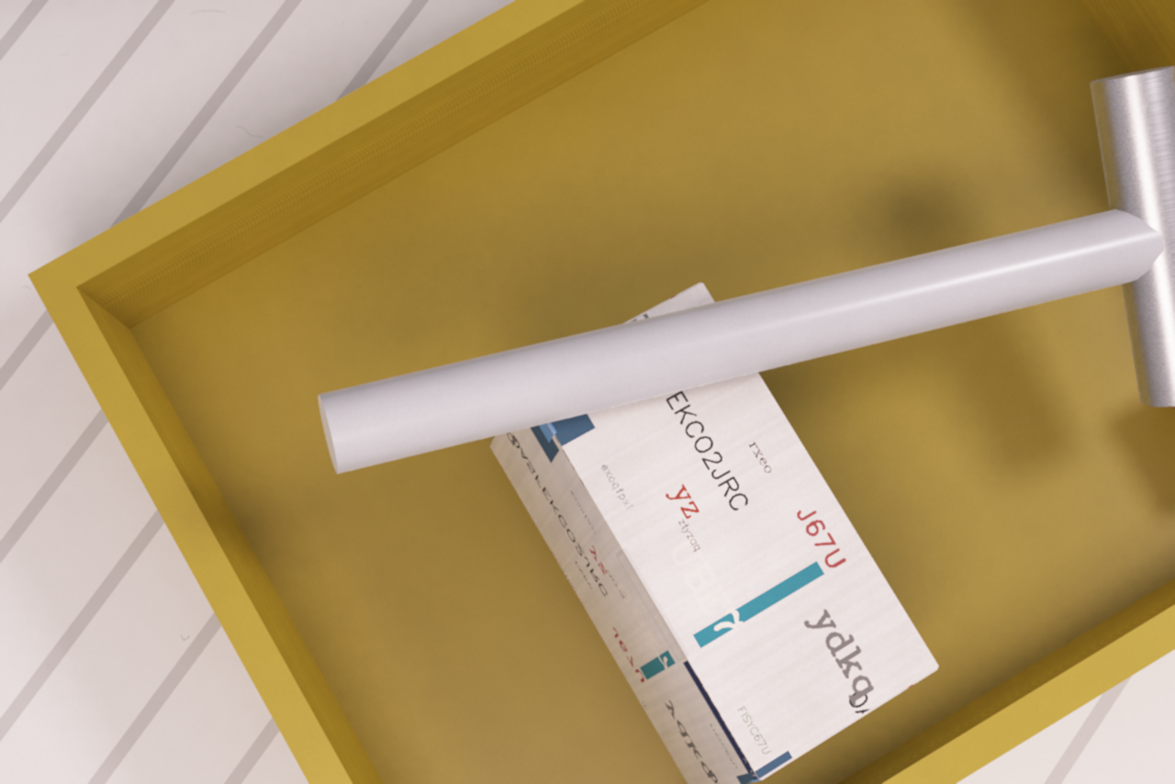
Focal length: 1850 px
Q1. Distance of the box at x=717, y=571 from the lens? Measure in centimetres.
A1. About 58.0cm

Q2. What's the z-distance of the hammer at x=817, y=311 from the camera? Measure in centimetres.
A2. About 58.2cm

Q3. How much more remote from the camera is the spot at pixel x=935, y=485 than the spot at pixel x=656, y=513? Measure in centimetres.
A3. About 10.1cm

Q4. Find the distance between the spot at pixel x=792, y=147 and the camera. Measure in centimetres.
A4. About 70.4cm

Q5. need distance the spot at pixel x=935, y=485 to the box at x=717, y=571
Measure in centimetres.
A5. About 13.7cm

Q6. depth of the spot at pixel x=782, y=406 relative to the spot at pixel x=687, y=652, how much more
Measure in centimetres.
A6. About 11.6cm

